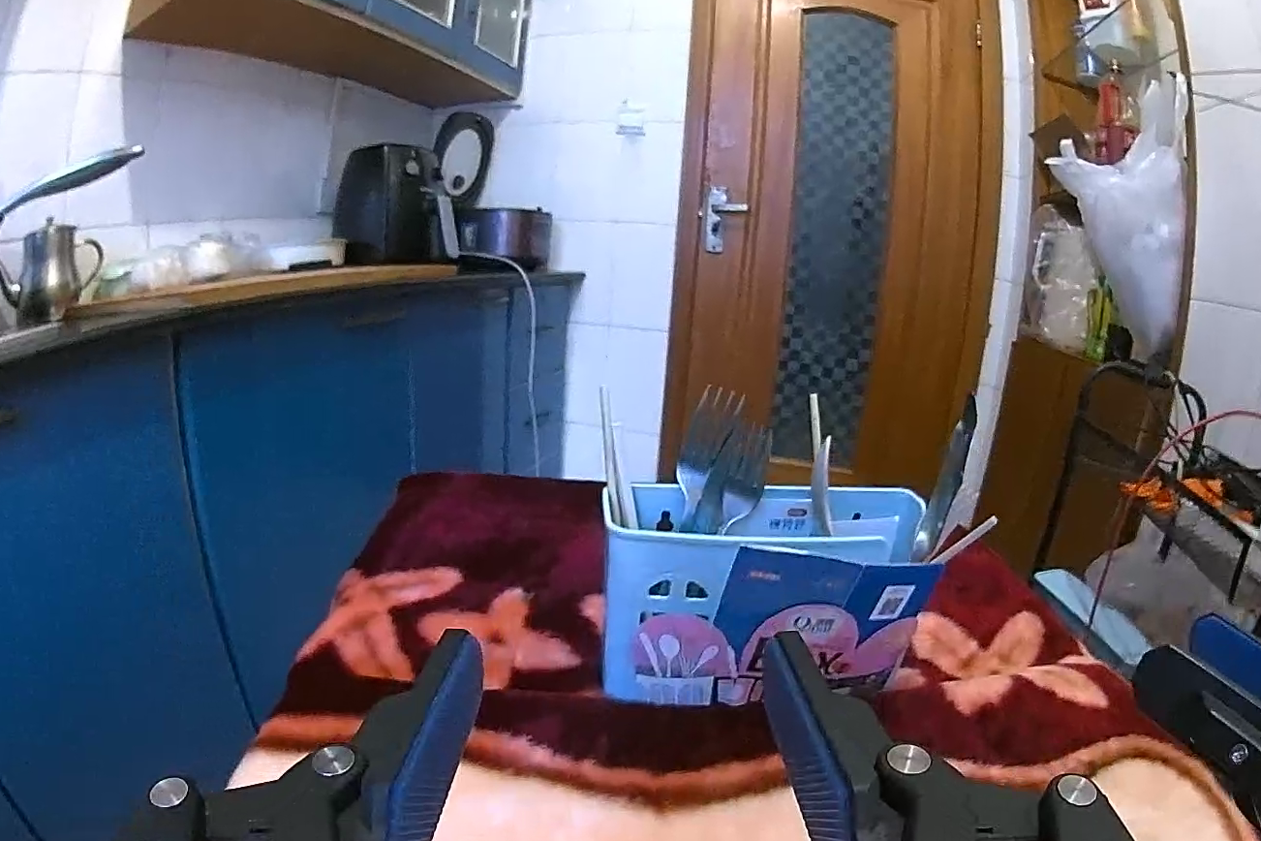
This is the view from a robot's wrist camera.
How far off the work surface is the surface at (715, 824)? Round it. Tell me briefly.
It's 0 centimeters up.
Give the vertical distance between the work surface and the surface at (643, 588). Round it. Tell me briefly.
Its height is 7 centimeters.
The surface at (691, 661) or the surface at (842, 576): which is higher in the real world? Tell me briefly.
The surface at (842, 576) is higher.
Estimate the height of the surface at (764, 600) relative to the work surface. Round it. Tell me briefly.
It's 8 centimeters up.
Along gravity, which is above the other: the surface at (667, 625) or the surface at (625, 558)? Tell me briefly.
It's the surface at (625, 558).
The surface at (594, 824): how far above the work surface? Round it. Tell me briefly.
Its height is 0 centimeters.
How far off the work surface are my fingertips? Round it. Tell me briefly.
The tips are 15 centimeters up.
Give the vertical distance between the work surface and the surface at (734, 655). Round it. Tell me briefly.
Its height is 4 centimeters.
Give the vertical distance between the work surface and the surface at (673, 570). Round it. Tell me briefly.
It's 9 centimeters up.
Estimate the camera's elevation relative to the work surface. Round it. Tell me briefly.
The camera is at 23 centimeters.
